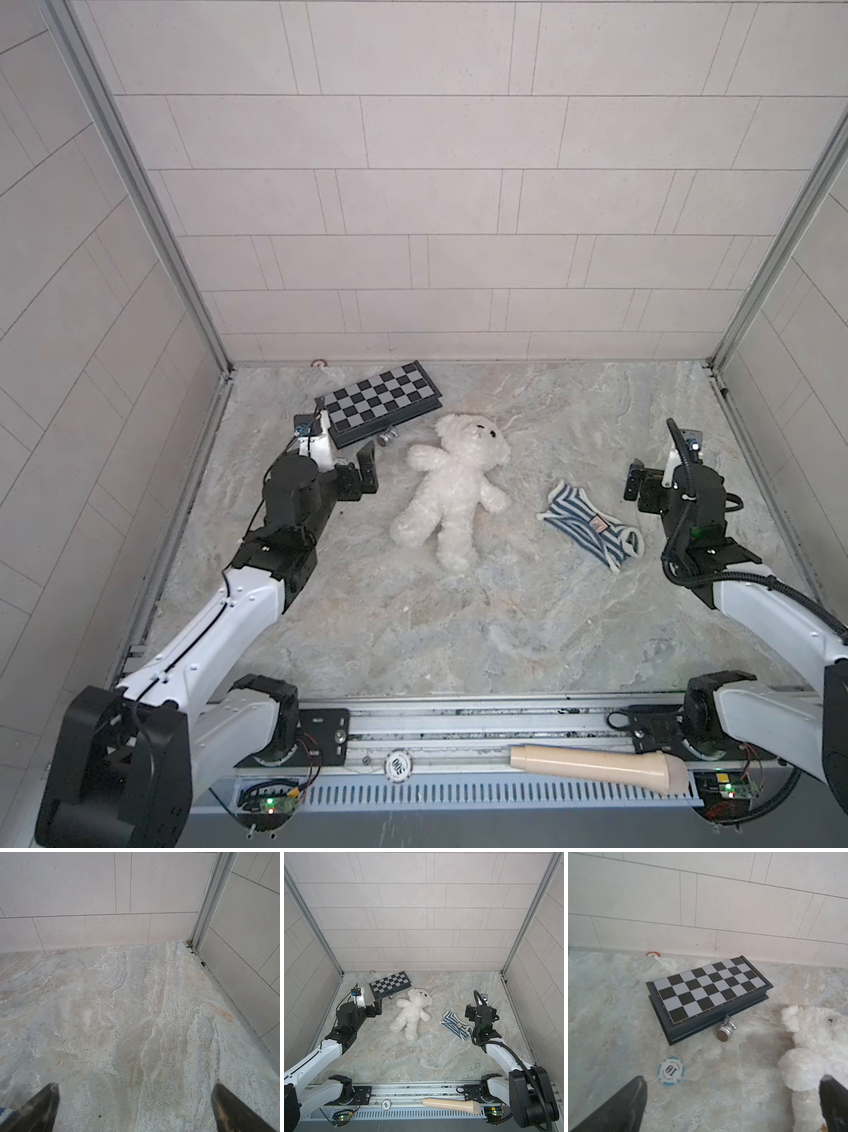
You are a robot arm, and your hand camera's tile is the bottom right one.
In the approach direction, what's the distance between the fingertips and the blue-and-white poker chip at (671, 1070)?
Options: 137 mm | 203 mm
137 mm

